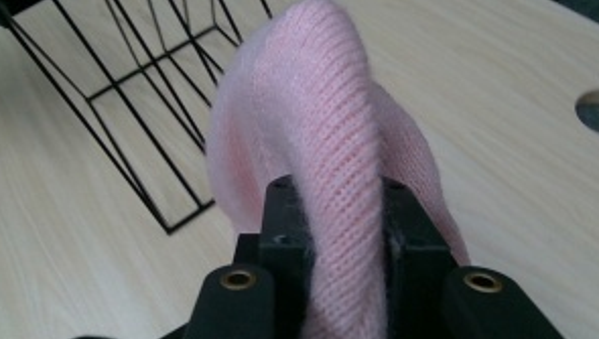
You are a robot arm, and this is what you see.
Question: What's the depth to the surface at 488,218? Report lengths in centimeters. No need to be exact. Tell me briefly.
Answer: Somewhere near 34 cm.

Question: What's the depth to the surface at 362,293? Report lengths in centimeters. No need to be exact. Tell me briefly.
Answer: Somewhere near 7 cm.

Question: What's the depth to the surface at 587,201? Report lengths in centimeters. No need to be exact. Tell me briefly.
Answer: Somewhere near 34 cm.

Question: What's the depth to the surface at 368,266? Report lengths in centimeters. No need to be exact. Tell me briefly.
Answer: Somewhere near 8 cm.

